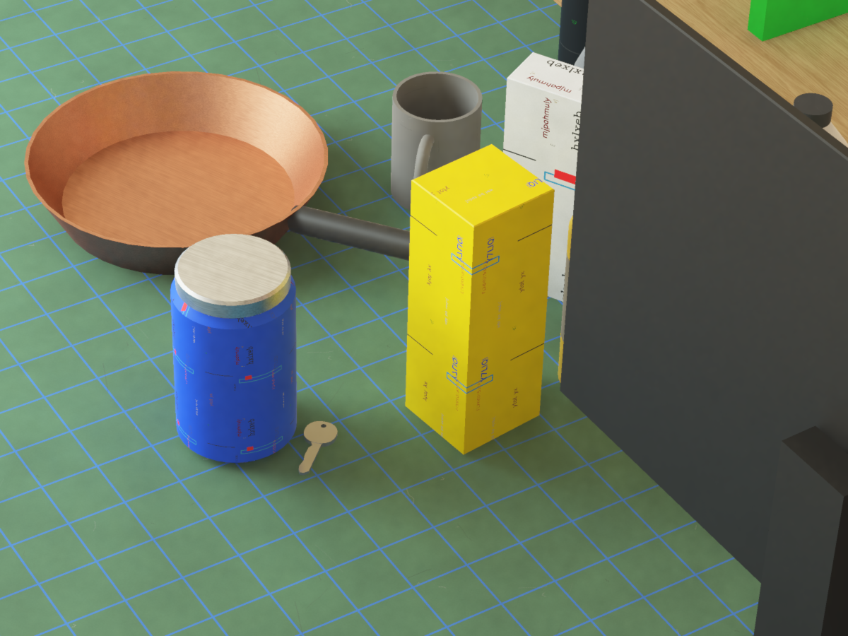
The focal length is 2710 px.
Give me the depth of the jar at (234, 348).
1.86 metres
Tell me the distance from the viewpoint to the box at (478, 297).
1.86 metres
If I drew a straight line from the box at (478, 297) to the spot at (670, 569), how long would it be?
0.23 metres
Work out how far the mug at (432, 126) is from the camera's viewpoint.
2.12 metres
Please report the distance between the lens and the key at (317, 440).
1.95 metres
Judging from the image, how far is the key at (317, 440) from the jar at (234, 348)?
0.12 metres
